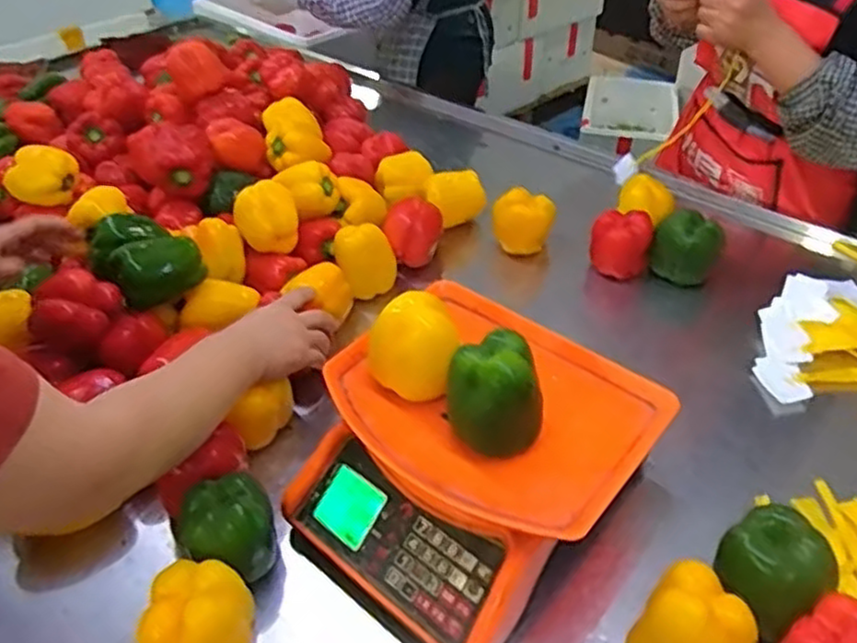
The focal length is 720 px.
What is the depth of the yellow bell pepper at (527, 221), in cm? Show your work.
Opposite edges: (522, 187), (522, 257)
Real span ≈ 10.0 cm
Span in the image = 257 - 187 = 70 px
Distance = focal length × real span / span in the image = 720 × 10.0 / 70 = 102.9 cm
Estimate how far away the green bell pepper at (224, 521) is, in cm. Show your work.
Opposite edges: (247, 472), (247, 584)
Real span ≈ 10.0 cm
Span in the image = 584 - 472 = 112 px
Distance = focal length × real span / span in the image = 720 × 10.0 / 112 = 64.3 cm
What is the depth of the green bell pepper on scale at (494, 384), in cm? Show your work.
Opposite edges: (496, 328), (496, 458)
Real span ≈ 11.0 cm
Span in the image = 458 - 328 = 130 px
Distance = focal length × real span / span in the image = 720 × 11.0 / 130 = 60.9 cm
